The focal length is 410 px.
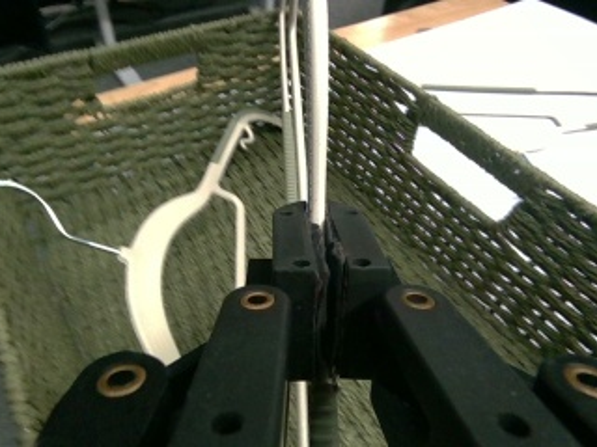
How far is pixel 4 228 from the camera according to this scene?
21.7cm

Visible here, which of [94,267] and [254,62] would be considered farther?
[254,62]

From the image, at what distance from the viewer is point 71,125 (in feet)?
0.935

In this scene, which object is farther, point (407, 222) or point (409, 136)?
point (407, 222)

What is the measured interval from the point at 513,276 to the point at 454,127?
0.101 m

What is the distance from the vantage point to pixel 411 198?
1.004 ft

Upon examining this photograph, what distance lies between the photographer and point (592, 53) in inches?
24.47

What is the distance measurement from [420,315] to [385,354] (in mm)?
12

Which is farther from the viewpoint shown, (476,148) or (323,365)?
(476,148)

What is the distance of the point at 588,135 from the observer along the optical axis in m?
0.478

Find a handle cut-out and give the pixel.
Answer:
(452, 172)

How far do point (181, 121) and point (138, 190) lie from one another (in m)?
0.069

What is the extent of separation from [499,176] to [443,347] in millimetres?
207

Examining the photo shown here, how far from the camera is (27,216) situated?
299 mm

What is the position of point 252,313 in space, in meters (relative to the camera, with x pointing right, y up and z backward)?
(-0.008, -0.015, -0.069)

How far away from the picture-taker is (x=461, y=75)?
0.536 metres

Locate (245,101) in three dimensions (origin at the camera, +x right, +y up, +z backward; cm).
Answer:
(-4.9, 11.1, -36.8)

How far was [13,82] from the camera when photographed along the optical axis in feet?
0.799
